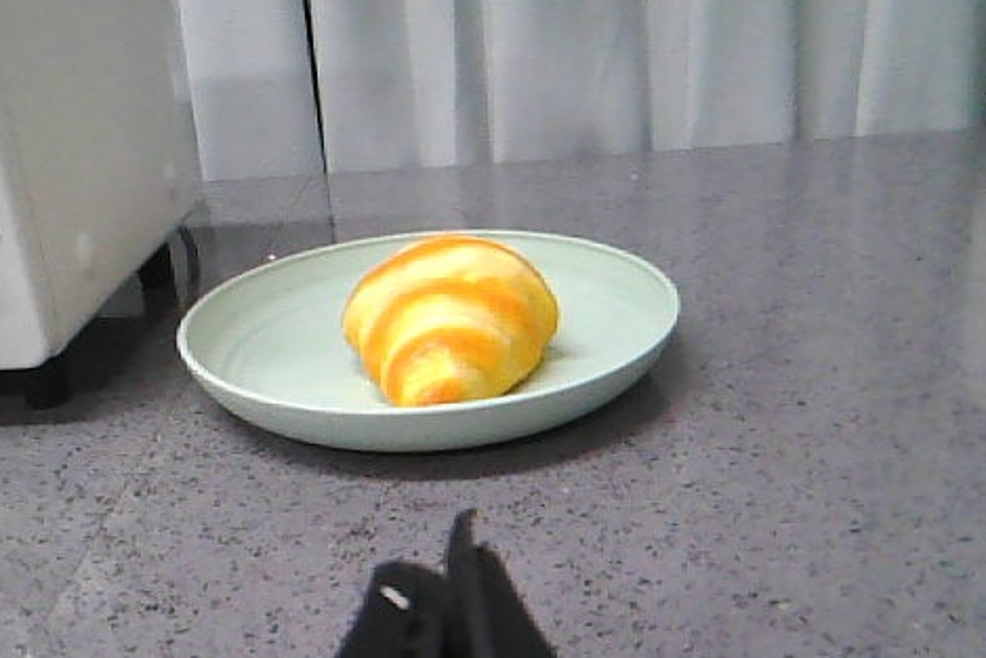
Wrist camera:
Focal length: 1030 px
The bread closer than 11 cm to the fingertips?
[A] Yes
[B] No
Answer:
[B] No
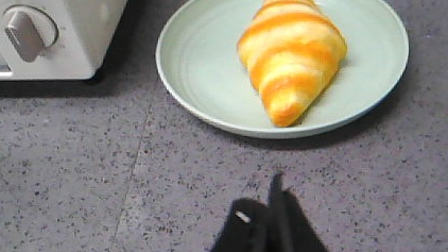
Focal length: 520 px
The bread closer than 49 cm to the fingertips?
[A] No
[B] Yes
Answer:
[B] Yes
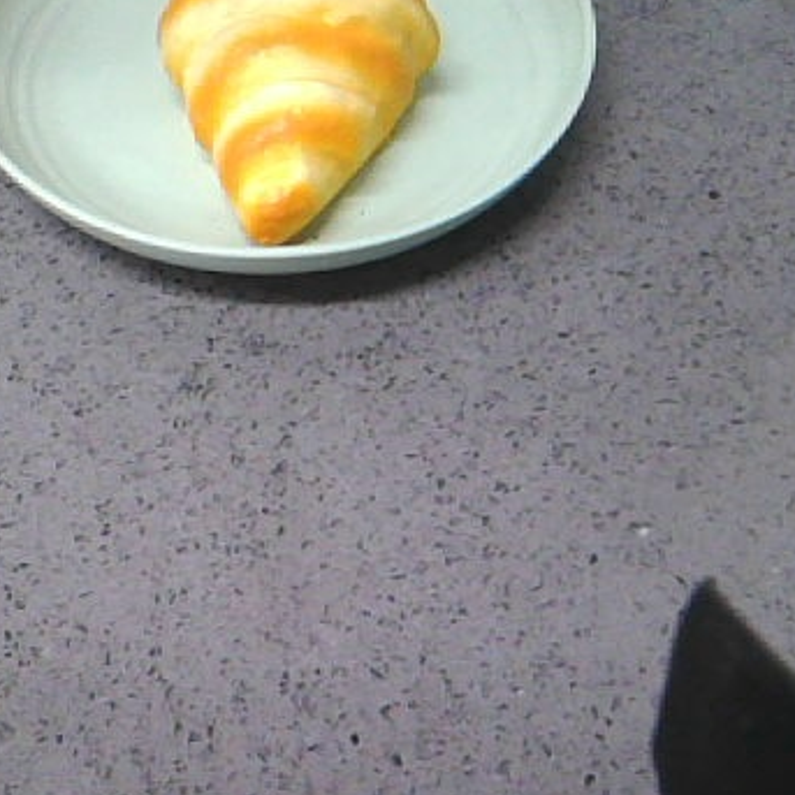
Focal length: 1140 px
The bread closer than 50 cm to the fingertips?
[A] No
[B] Yes
Answer:
[B] Yes
